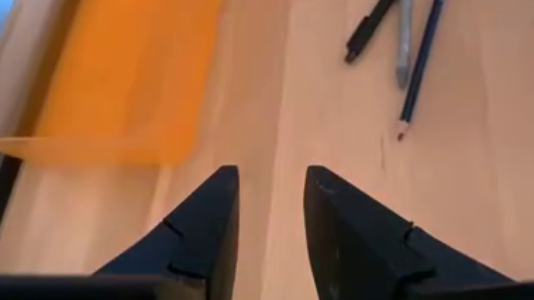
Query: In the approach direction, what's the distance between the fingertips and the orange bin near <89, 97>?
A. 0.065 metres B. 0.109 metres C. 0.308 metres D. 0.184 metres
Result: C
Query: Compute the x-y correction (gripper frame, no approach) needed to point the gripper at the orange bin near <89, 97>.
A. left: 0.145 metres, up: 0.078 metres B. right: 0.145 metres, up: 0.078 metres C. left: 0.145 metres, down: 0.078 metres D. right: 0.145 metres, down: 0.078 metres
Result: C
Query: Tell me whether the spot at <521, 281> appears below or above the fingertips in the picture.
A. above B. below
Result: B
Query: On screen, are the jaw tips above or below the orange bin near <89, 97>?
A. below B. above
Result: A
